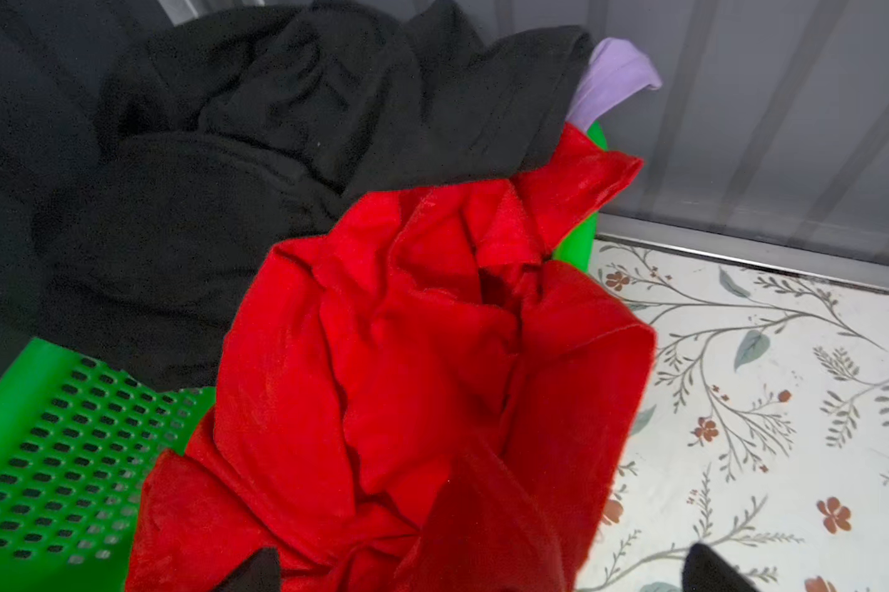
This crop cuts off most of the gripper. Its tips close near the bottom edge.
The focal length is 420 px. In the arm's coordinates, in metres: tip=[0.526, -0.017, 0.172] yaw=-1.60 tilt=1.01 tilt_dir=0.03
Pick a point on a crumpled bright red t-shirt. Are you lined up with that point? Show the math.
Crumpled bright red t-shirt: at (397, 377)
Going straight down, the gripper lands at: (484, 578)
Gap right in the image ≈ -0.044 m
Gap up in the image ≈ 0.083 m
Image right, in the arm's axes = (cos(yaw), sin(yaw)) = (cos(-1.60), sin(-1.60)) = (-0.029, -1.000)
Image up, in the arm's axes = (-sin(yaw), cos(yaw)) = (1.000, -0.029)
Move = gap right × image right + gap up × image up = -0.044 × (-0.029, -1.000) + 0.083 × (1.000, -0.029) = (0.084, 0.042) m
Goal = tip + move = (0.526, -0.017) + (0.084, 0.042) = (0.610, 0.025) m
Length of the move = √(0.084² + 0.042²) = 0.094 m
Lined up (within 0.02 m)? 0.094 ≥ 0.02, so no
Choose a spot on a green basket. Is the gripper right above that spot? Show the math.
Green basket: at (7, 474)
Going straight down, the gripper lands at: (484, 578)
Gap right in the image ≈ -0.232 m
Gap up in the image ≈ 0.046 m
Image right, in the arm's axes = (cos(yaw), sin(yaw)) = (cos(-1.60), sin(-1.60)) = (-0.029, -1.000)
Image up, in the arm's axes = (-sin(yaw), cos(yaw)) = (1.000, -0.029)
Move = gap right × image right + gap up × image up = -0.232 × (-0.029, -1.000) + 0.046 × (1.000, -0.029) = (0.053, 0.231) m
Goal = tip + move = (0.526, -0.017) + (0.053, 0.231) = (0.579, 0.214) m
Length of the move = √(0.053² + 0.231²) = 0.237 m
Lined up (within 0.02 m)? 0.237 ≥ 0.02, so no
